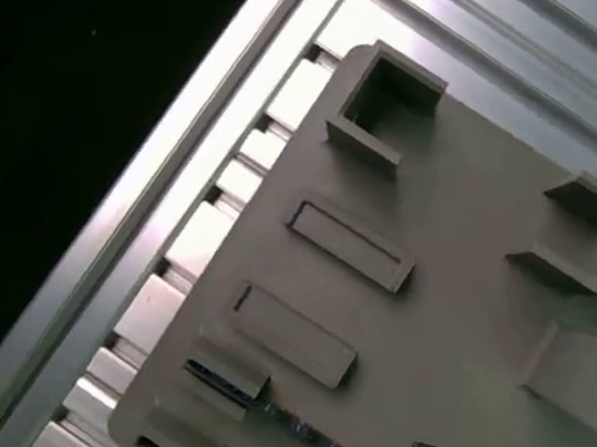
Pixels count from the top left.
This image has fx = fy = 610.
[request] Does the spot at pixel column 60, row 109 appear deeper in the image than the spot at pixel column 593, row 25?
A: No
B: Yes
[reply] B
[request] quick q: the spot at pixel column 141, row 314 under 60 cm from the cam?
A: Yes
B: No
[reply] A
[request] Length of the straight line joining the spot at pixel column 420, row 328 and the spot at pixel column 149, row 401?
A: 12.2 cm
B: 8.3 cm
[reply] A
[request] Depth to the spot at pixel column 149, row 401, please.
A: 27.0 cm
B: 17.1 cm
[reply] A
[request] How far back from the lens is the spot at pixel column 420, row 328?
A: 89.1 cm
B: 26.0 cm
C: 48.1 cm
[reply] B
[request] Tell me the distance from the viewpoint to the spot at pixel column 283, row 401.
A: 15.3 cm
B: 26.5 cm
C: 45.9 cm
[reply] B
